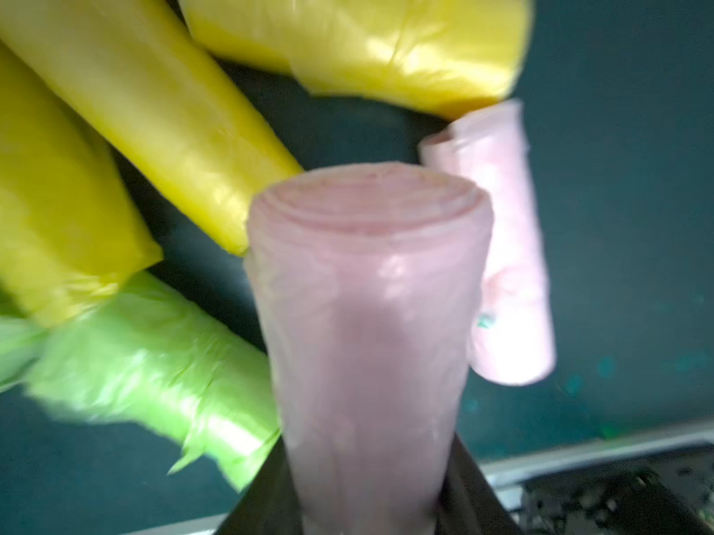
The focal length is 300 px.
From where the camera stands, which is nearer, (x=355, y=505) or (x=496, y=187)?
(x=355, y=505)

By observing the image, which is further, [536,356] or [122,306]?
[536,356]

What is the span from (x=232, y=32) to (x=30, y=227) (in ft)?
0.329

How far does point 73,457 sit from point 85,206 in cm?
16.0

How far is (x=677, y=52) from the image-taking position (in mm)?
166

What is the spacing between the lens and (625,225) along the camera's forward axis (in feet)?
0.638

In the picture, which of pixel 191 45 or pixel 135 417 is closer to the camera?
pixel 191 45

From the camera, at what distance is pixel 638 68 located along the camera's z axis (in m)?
0.166

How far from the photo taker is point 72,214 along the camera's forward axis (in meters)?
0.125

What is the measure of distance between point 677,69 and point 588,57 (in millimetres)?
62

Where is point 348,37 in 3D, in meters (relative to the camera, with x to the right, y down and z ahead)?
(-0.003, -0.080, 0.110)

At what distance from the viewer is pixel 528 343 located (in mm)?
154

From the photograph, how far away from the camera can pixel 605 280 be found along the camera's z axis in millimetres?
205

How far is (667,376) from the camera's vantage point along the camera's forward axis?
0.781ft

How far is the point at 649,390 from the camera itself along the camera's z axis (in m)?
0.240

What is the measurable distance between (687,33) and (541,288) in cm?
17.5

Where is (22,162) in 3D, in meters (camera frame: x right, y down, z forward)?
(-0.122, -0.036, 0.115)
